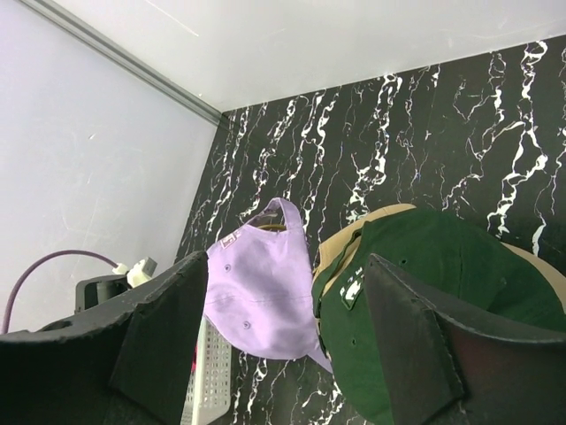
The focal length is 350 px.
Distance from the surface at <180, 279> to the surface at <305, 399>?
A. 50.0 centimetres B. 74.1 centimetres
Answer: A.
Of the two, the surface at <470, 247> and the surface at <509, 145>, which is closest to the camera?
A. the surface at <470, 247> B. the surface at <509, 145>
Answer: A.
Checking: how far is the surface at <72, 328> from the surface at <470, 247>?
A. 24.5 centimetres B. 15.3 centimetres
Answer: A.
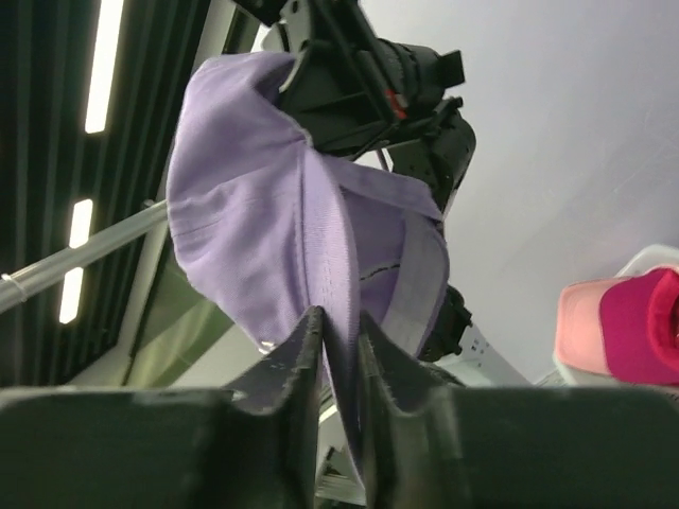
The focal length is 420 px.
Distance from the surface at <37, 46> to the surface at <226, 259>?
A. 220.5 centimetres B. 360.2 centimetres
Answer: A.
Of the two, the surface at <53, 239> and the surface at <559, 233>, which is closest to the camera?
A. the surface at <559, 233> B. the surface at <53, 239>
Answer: A.
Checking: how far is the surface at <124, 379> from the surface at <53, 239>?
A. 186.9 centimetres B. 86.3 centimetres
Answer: A.
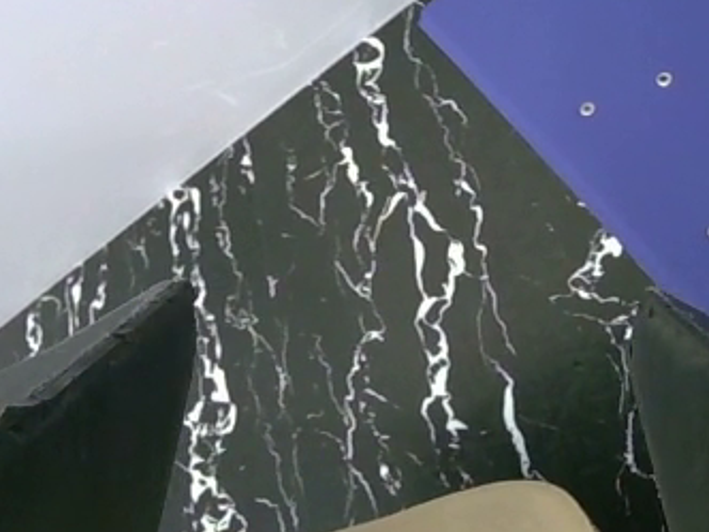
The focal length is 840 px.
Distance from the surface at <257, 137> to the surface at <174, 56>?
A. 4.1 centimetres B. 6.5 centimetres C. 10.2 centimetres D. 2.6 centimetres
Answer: C.
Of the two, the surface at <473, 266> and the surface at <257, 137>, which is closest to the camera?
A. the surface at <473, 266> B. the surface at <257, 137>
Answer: A.
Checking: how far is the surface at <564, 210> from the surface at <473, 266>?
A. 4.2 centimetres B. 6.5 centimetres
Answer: B.
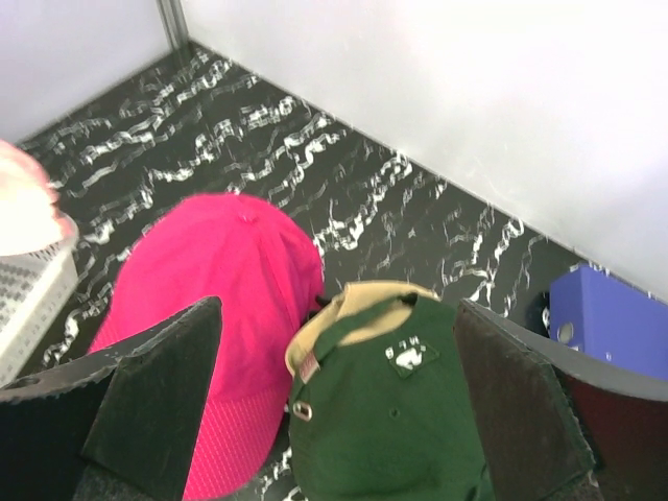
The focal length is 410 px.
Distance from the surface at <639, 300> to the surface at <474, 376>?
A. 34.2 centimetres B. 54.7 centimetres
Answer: B.
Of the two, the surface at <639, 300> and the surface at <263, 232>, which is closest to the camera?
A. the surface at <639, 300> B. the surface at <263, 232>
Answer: B.
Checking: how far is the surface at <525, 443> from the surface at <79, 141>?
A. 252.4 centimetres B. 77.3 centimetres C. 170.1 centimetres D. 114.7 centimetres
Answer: B.
